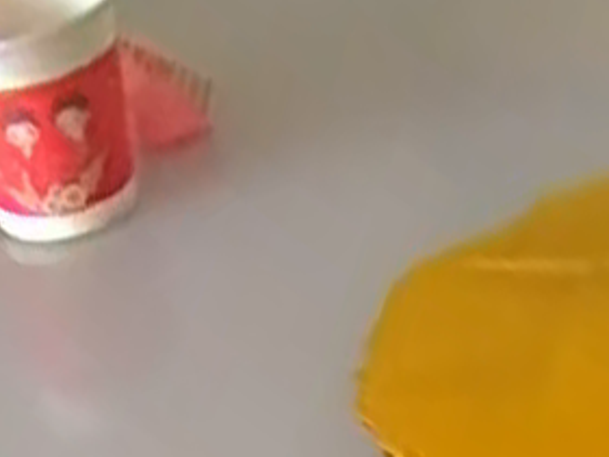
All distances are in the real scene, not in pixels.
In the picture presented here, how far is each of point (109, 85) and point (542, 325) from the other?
0.699 ft

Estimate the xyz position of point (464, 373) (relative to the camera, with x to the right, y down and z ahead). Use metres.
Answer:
(0.045, 0.040, 0.469)

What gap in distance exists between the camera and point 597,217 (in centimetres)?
51.8

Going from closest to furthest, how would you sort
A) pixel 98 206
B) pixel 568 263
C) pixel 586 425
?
pixel 586 425, pixel 568 263, pixel 98 206

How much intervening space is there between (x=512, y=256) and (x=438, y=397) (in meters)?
0.070

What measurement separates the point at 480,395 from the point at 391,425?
0.026m

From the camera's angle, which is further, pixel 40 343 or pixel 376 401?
pixel 40 343

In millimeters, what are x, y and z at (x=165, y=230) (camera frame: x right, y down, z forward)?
(-54, 1, 670)

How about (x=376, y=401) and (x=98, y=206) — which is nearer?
(x=376, y=401)

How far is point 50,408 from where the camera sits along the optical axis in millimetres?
661

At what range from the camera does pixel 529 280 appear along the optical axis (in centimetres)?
49.9

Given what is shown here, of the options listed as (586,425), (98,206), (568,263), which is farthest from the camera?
(98,206)

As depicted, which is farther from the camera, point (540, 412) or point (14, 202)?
point (14, 202)

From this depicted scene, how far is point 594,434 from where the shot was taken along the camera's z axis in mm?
440

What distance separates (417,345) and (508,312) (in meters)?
0.028

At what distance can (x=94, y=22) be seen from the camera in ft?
1.980

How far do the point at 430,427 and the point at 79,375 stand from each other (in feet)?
0.799

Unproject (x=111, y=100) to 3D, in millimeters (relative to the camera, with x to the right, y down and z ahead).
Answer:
(-69, -46, 620)

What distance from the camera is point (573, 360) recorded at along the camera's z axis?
0.465m

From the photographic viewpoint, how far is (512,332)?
18.81 inches

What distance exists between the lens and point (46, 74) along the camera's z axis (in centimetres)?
58.5

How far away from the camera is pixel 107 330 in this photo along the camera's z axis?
0.664 m
